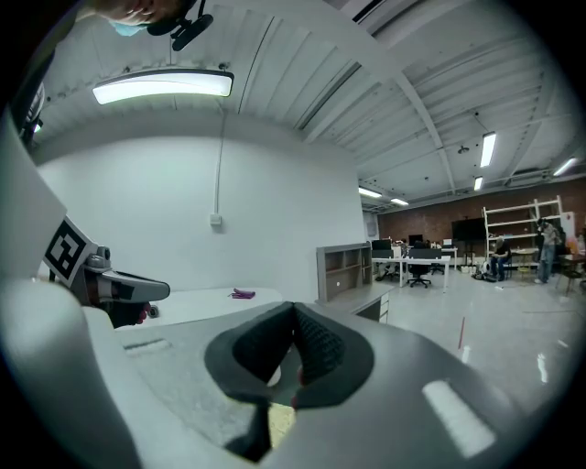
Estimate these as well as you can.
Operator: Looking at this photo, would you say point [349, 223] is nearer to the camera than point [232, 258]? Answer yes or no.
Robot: No
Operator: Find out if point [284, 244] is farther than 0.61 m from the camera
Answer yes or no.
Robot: Yes
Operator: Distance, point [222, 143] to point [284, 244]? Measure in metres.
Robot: 1.19
